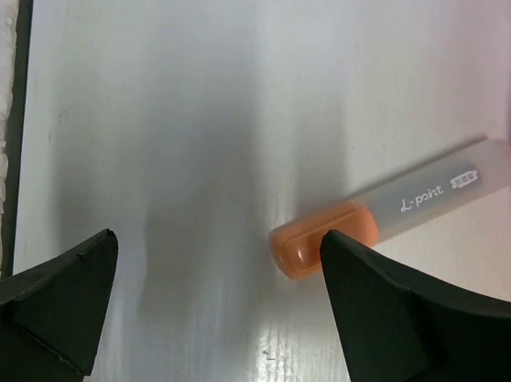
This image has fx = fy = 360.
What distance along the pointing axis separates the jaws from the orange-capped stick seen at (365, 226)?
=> Around 0.010 m forward.
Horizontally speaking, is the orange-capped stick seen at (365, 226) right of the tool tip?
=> yes
